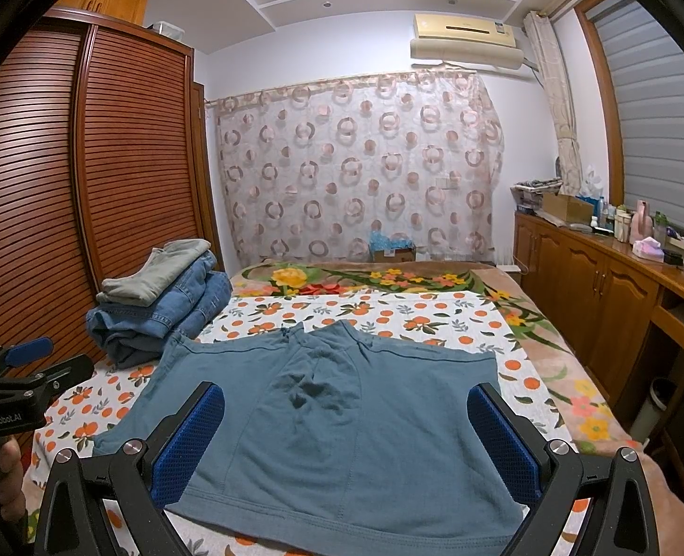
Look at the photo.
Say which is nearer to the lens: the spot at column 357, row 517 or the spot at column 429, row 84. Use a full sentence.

The spot at column 357, row 517 and the spot at column 429, row 84 differ in depth, and the closer of them is the spot at column 357, row 517.

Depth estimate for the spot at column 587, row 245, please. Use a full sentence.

Along the camera's viewing axis, the spot at column 587, row 245 is 3.6 ft out.

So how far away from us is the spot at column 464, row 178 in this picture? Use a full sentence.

The z-distance from the camera to the spot at column 464, row 178 is 6.5 ft.

